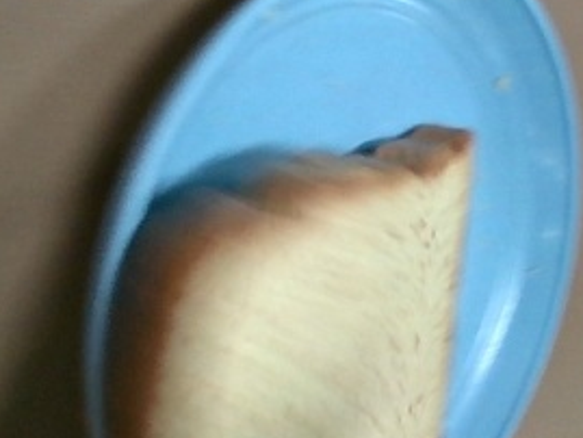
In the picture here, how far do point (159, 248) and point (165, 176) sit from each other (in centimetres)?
2.4

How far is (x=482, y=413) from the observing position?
305 mm

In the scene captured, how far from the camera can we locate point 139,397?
0.169m

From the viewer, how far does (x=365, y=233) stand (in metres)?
0.213

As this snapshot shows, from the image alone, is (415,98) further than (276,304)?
Yes

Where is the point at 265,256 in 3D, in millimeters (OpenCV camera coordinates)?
(-5, 8, 185)

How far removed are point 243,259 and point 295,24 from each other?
0.230 feet

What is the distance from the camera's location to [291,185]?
197 mm

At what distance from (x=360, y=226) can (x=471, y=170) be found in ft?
0.214

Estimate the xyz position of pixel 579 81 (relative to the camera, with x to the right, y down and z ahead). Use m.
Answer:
(0.123, -0.059, 0.347)

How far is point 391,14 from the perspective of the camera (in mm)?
243

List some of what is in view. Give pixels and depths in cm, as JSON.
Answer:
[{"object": "slice", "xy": [298, 376], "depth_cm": 19.9}, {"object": "plate", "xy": [408, 27], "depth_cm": 24.9}]

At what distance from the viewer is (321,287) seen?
202 mm

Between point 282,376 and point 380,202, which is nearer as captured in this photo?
point 282,376

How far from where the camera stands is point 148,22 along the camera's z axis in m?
0.201

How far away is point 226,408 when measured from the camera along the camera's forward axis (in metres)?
0.182

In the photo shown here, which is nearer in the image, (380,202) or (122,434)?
(122,434)
